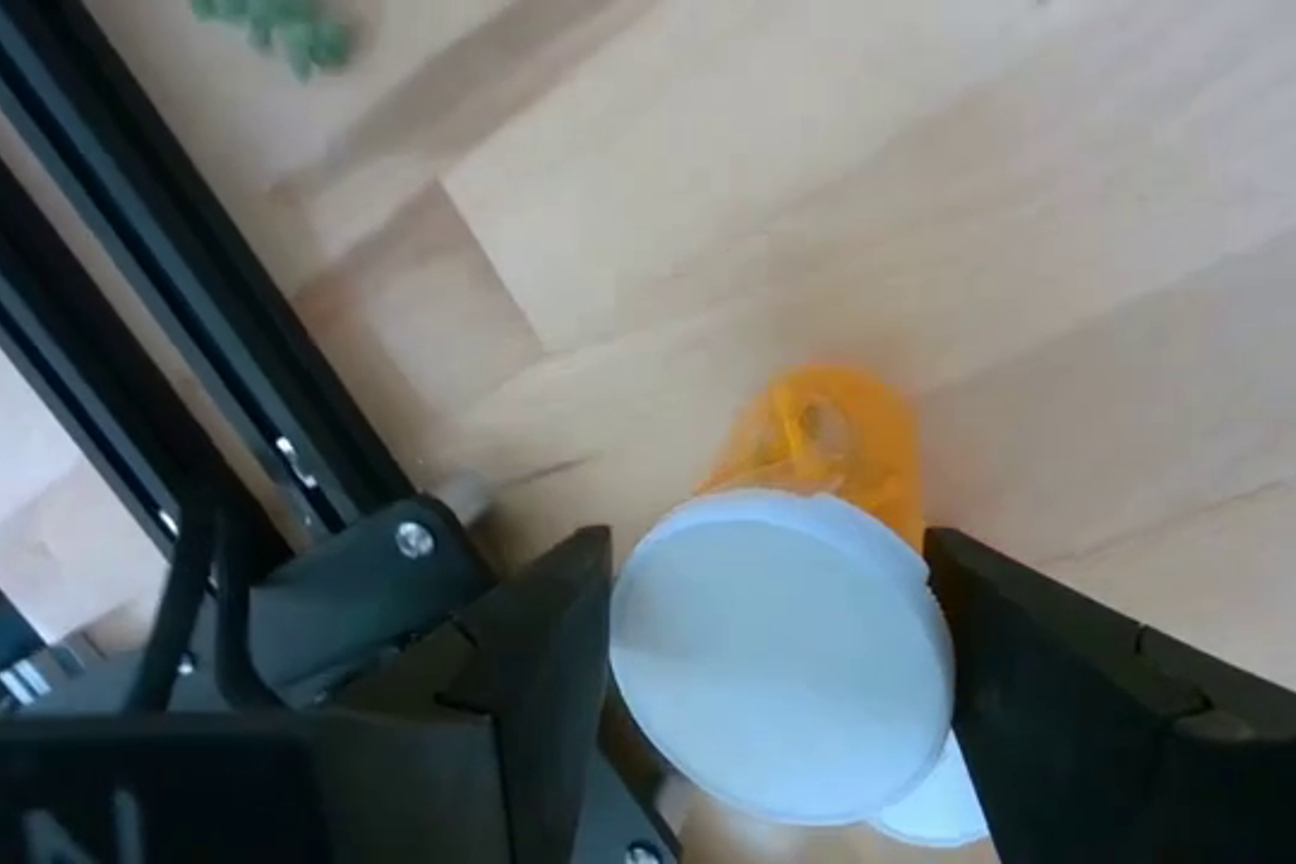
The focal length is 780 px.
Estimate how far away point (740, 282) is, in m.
0.168
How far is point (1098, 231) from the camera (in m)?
0.145
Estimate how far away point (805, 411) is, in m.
0.138
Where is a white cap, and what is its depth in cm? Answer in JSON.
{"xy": [778, 627], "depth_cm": 9.1}
